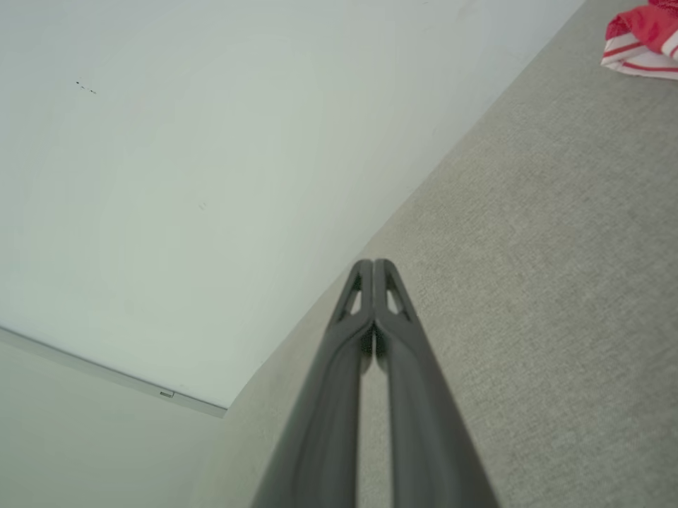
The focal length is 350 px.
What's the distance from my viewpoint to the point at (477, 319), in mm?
230
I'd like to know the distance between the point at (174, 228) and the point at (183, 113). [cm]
25.0
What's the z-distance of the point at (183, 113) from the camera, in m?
0.625
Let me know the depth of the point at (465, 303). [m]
0.247
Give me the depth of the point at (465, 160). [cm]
37.5
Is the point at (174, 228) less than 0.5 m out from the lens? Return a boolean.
False
